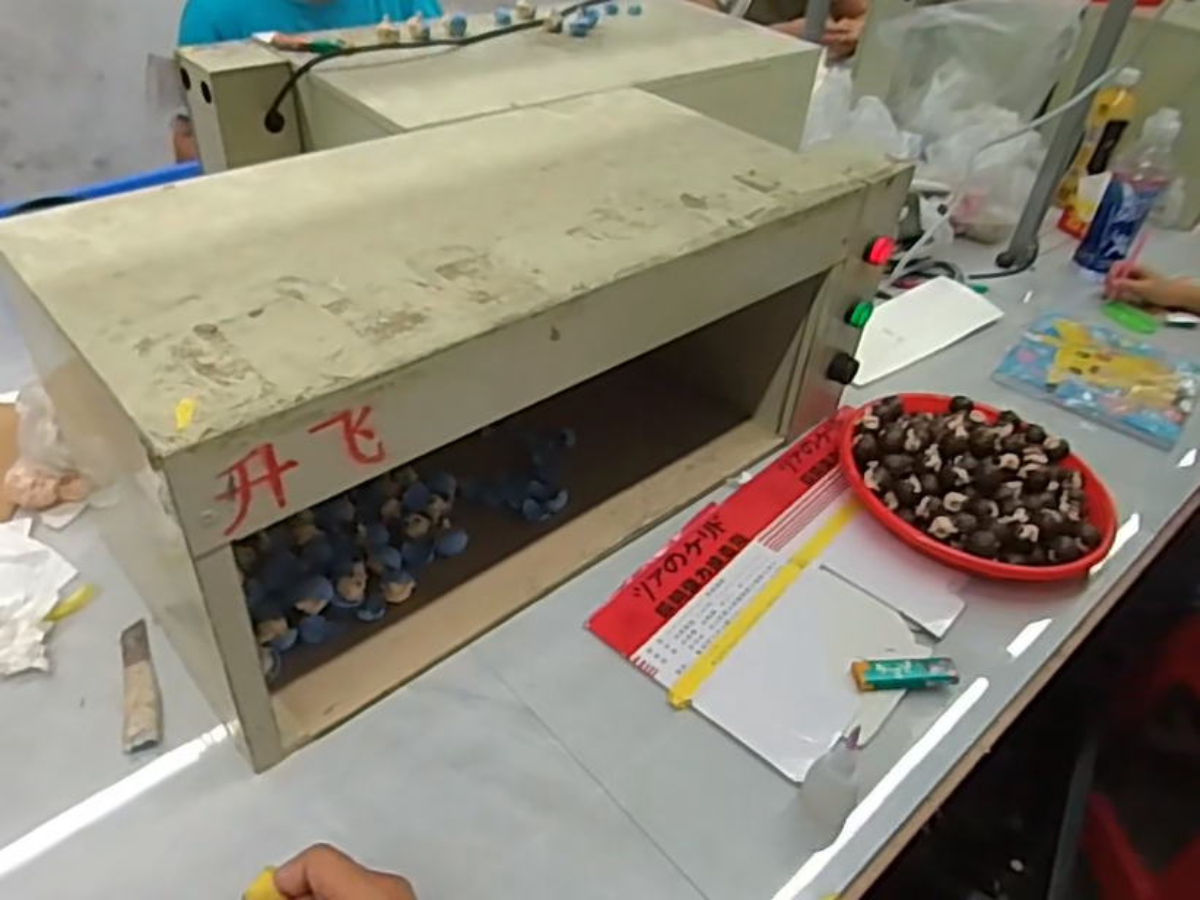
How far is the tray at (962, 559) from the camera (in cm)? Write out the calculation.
Endpoints: (842, 428), (1109, 553)
Actual span ~ 28.3 cm
Span in pixels = sqrt((1109 - 842)**2 + (553 - 428)**2) = 295 px
Focal length ~ 870 px
Distance = focal length * actual span / span in pixels = 870 * 28.3 / 295 = 83.5 cm
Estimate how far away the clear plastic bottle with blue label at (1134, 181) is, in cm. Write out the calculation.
Endpoints: (1178, 110), (1084, 270)
Actual span ~ 25.3 cm
Span in pixels = sqrt((1178 - 1084)**2 + (270 - 110)**2) = 186 px
Distance = focal length * actual span / span in pixels = 870 * 25.3 / 186 = 118.3 cm
